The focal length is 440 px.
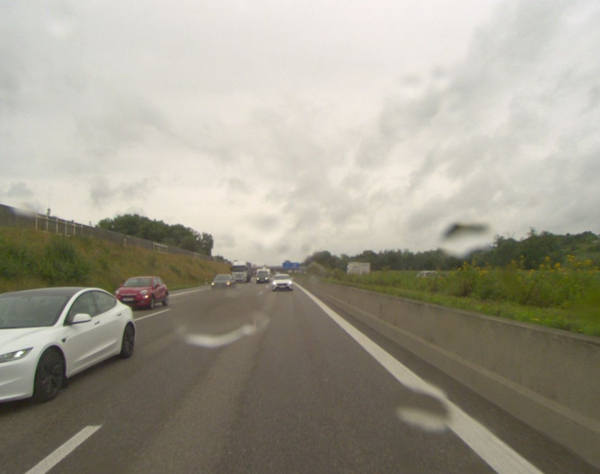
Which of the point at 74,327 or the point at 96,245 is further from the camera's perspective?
the point at 96,245

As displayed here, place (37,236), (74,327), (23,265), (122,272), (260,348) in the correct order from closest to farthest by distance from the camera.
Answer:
1. (74,327)
2. (260,348)
3. (23,265)
4. (37,236)
5. (122,272)

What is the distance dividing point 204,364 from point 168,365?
2.25ft

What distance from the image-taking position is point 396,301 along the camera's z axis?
33.9ft

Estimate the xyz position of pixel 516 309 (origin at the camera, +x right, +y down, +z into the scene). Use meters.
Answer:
(3.91, 1.34, 8.11)

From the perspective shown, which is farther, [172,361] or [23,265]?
[23,265]

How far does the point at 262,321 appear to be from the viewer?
15.1 meters

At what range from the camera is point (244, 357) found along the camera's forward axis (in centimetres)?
856

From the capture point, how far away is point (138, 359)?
28.0 feet

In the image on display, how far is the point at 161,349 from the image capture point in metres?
9.86

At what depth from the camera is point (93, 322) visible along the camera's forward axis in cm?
705

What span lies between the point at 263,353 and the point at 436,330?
369 centimetres

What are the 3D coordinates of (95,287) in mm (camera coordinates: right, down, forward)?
(-17698, 4343, 36857)

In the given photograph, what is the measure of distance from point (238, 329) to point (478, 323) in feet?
26.8

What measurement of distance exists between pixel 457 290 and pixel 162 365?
700 centimetres

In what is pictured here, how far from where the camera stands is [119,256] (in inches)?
2162

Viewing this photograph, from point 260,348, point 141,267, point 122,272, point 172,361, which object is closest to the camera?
point 172,361

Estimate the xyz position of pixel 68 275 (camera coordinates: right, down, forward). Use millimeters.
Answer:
(-17828, 3005, 32829)

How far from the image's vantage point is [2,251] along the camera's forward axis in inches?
1201

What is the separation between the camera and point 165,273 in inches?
2550

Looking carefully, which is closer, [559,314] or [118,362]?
[559,314]

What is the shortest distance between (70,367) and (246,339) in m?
5.32

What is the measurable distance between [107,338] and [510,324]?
6.25 m
